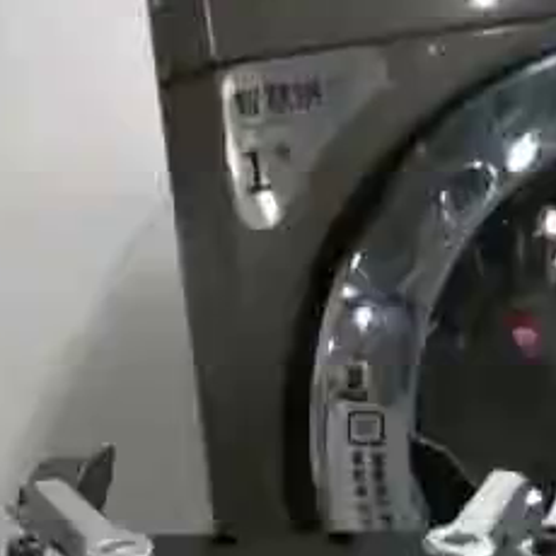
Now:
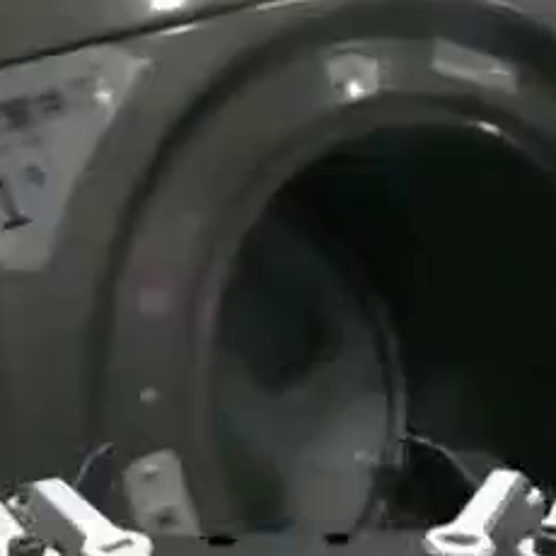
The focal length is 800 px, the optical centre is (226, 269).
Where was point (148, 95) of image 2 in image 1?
[395, 94]
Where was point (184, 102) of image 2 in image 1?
[427, 104]
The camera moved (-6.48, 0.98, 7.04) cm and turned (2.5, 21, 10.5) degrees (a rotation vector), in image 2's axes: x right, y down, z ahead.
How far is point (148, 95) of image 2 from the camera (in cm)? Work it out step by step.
In image 1: (395, 94)
Lens distortion: small
With the camera's turn undone = (395, 94) rotated by (-2.5, -21, -10.5) degrees = (68, 130)
Disparity in x = 68 - 148 = -80 px
Pixels from centre = 68 - 226 = -158 px
Depth = (focal length * move right - pixels from centre * move ahead) / disparity = (800 * (-6.48) - (-158) * 7.04) / (-80) = (-5184 - (-1112.32)) / (-80) = -4071.68 / (-80) = 50.9 cm
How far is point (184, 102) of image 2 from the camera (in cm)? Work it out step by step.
In image 1: (427, 104)
Lens distortion: small
With the camera's turn undone = (427, 104) rotated by (-2.5, -21, -10.5) degrees = (101, 136)
Disparity in x = 101 - 184 = -83 px
Pixels from centre = 101 - 226 = -125 px
Depth = (focal length * move right - pixels from centre * move ahead) / disparity = (800 * (-6.48) - (-125) * 7.04) / (-83) = (-5184 - (-880)) / (-83) = -4304 / (-83) = 51.9 cm
